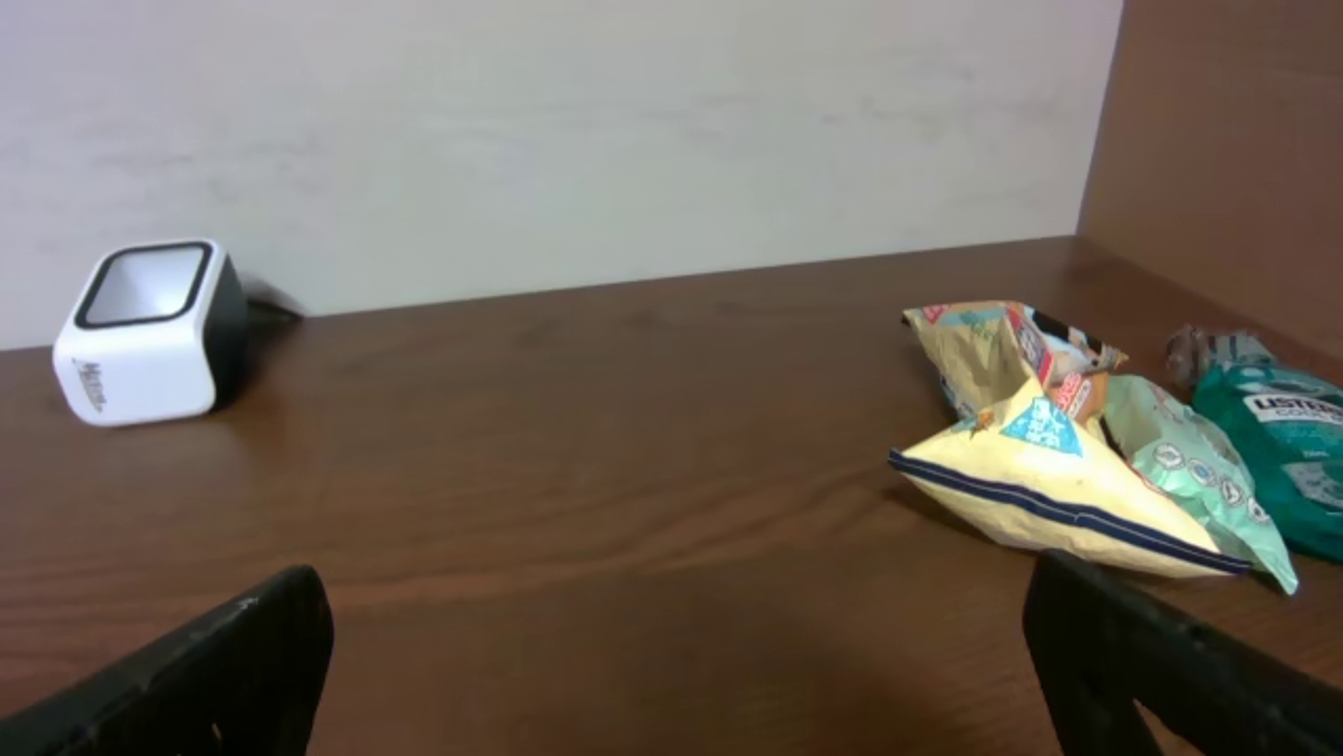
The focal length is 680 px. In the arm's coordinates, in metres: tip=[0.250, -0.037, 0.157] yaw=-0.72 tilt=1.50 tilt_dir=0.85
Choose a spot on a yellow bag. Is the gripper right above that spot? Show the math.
Yellow bag: at (1050, 473)
Going straight down, the gripper lands: below the picture
Error right in the picture ≈ 0.153 m
Error up in the picture ≈ 0.159 m
Picture right, in the arm's axes = (cos(yaw), sin(yaw)) = (cos(-0.72), sin(-0.72)) = (0.752, -0.659)
Picture up, in the arm's axes = (-sin(yaw), cos(yaw)) = (0.659, 0.752)
Move = error right × picture right + error up × picture up = 0.153 × (0.752, -0.659) + 0.159 × (0.659, 0.752) = (0.220, 0.019) m
Goal = tip + move = (0.250, -0.037) + (0.220, 0.019) = (0.470, -0.018) m
Distance to move = √(0.220² + 0.019²) = 0.221 m
Lined up (within 0.02 m)? 0.221 ≥ 0.02, so no
